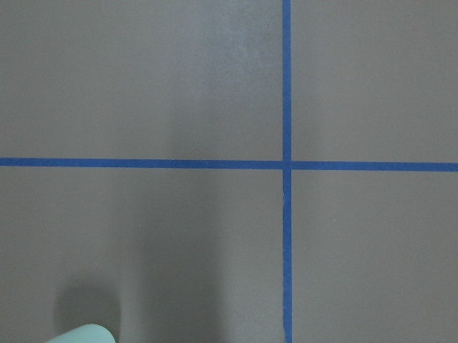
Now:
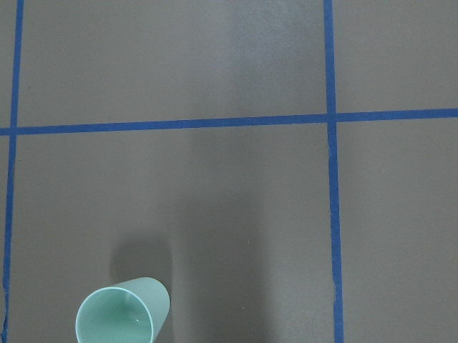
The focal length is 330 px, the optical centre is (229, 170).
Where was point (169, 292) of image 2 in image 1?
[117, 340]
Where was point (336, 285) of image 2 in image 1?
[286, 333]
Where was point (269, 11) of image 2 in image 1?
[230, 55]
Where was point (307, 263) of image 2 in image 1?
[258, 310]
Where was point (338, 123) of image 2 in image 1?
[292, 171]
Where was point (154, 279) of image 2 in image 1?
[101, 327]
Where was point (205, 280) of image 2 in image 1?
[154, 327]
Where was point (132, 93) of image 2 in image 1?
[86, 128]
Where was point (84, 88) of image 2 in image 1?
[34, 120]
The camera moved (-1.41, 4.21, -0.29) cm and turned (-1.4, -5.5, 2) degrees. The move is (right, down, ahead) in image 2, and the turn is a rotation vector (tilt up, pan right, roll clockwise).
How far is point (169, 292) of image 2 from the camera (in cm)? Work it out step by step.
Match in image 1: (117, 340)
Lens distortion: small
Corrected for the turn = (117, 340) rotated by (1.4, 5.5, -2) degrees = (158, 329)
Disparity in y = 329 - 292 = 37 px
Pixels from centre = 329 - 170 = 159 px
Depth = (focal length × move down - pixels from centre × move ahead) / disparity = (330 × 4.21 - 159 × (-0.29)) / 37 = (1389.3 - (-46.11)) / 37 = 1435.41 / 37 = 38.8 cm
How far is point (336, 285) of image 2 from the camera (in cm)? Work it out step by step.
Match in image 1: (286, 333)
Lens distortion: small
Corrected for the turn = (286, 333) rotated by (1.4, 5.5, -2) degrees = (324, 324)
Disparity in y = 324 - 285 = 39 px
Pixels from centre = 324 - 170 = 154 px
Depth = (focal length × move down - pixels from centre × move ahead) / disparity = (330 × 4.21 - 154 × (-0.29)) / 39 = (1389.3 - (-44.66)) / 39 = 1433.96 / 39 = 36.8 cm
